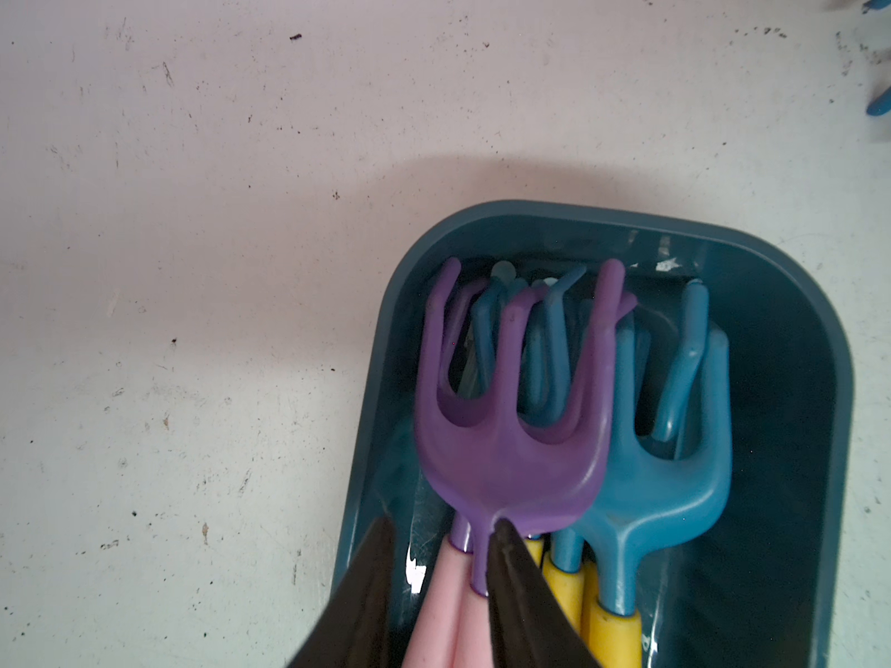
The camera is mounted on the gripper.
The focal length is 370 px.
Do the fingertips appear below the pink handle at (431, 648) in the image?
no
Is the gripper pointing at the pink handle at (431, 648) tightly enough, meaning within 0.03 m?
no
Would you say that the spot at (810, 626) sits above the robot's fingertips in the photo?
no
